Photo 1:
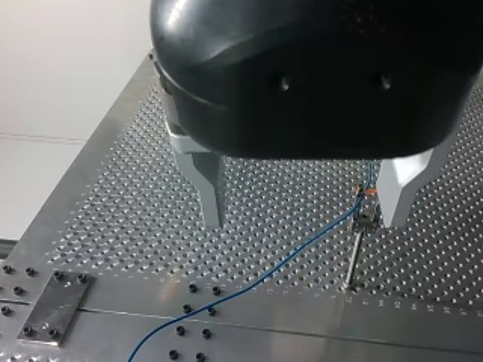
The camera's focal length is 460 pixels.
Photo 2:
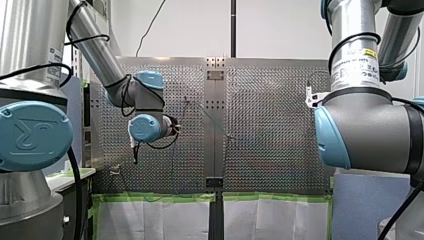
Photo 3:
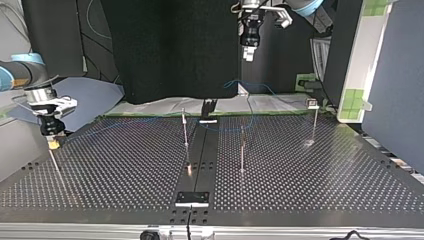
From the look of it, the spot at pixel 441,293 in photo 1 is 569 mm from the camera.
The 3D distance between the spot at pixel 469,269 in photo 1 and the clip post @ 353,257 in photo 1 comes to 180 mm.
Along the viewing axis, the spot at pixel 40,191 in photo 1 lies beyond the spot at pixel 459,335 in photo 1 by 1240 mm.
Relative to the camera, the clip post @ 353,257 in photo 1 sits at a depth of 547 mm.
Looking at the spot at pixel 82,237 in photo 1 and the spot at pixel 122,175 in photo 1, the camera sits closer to the spot at pixel 82,237 in photo 1.
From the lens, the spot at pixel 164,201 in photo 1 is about 709 mm away.
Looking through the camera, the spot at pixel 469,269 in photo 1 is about 598 mm away.
